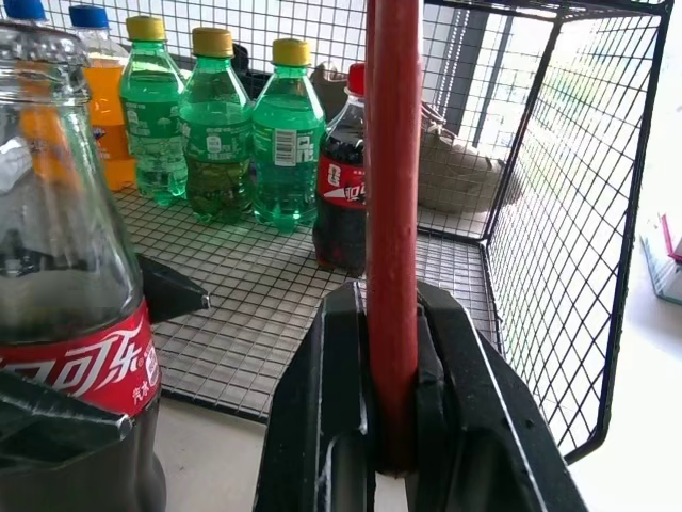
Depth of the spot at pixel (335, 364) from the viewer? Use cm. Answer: I'd say 6.4 cm.
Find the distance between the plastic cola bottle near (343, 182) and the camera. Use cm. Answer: Looks like 28.3 cm.
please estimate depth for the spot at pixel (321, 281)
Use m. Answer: It's about 0.326 m away.
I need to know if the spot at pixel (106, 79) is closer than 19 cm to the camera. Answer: no
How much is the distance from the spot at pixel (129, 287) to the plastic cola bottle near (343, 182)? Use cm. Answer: About 17.5 cm apart.
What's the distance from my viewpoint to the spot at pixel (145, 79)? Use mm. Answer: About 342 mm.
